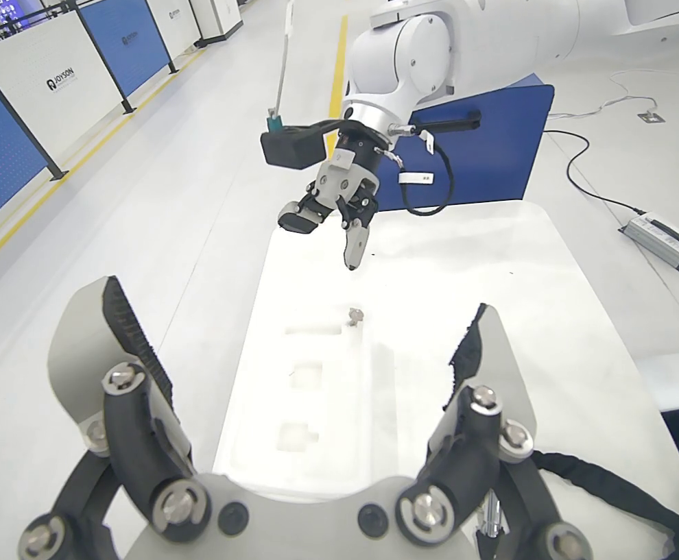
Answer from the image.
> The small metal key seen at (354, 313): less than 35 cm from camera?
no
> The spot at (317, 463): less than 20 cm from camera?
no
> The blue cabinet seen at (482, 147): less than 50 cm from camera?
no
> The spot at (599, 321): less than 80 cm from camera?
yes
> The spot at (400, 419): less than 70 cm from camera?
yes
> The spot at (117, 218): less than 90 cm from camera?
no
